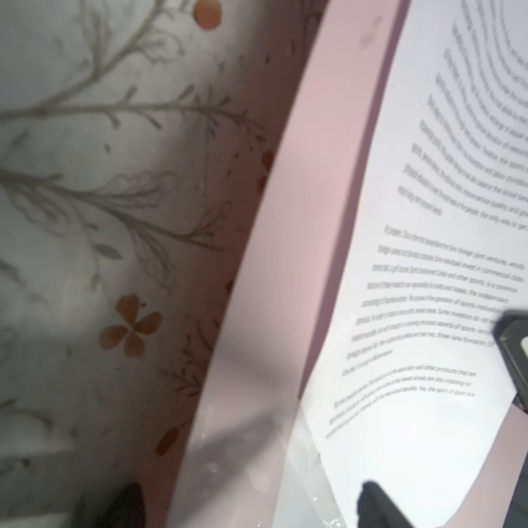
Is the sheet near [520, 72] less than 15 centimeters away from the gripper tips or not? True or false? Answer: false
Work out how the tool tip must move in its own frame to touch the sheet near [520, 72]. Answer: 11.4 centimeters to the right / 10.1 centimeters up / 10.6 centimeters forward
